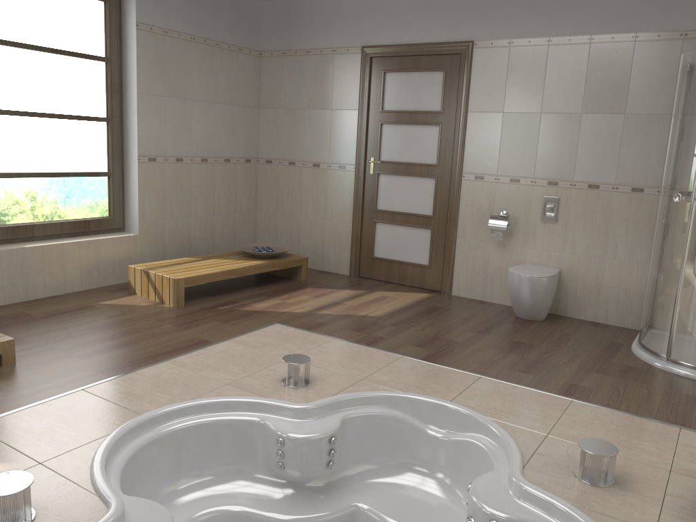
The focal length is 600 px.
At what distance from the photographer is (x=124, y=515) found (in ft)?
6.67

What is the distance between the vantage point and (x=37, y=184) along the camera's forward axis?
4560 mm

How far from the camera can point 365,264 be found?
5.77 meters

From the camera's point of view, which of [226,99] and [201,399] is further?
[226,99]

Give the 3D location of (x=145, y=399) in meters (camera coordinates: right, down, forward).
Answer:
(-0.97, 0.66, 2.88)

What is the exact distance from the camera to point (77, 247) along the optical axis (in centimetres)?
471

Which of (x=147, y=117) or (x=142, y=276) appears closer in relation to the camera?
(x=142, y=276)

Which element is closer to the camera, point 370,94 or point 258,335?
point 258,335

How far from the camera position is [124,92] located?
5.04m

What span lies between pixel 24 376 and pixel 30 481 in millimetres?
1314

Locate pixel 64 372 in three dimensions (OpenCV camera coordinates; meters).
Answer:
(-1.49, 0.58, 3.16)

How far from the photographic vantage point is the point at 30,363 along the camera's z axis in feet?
10.7

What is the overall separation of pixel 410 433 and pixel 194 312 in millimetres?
2026

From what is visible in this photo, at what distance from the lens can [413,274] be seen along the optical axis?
5.51 m

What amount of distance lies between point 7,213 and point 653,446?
4.38m

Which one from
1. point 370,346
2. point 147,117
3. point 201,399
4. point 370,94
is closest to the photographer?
point 201,399

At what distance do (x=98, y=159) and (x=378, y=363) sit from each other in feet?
9.89

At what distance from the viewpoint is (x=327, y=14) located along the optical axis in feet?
18.5

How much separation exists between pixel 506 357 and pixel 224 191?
3.38 metres

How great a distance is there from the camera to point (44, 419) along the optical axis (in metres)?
2.63

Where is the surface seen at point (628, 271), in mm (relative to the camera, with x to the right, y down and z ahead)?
(2094, 79, 4501)

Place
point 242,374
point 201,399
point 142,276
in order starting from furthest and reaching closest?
point 142,276 → point 242,374 → point 201,399

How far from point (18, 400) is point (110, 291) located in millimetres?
2097
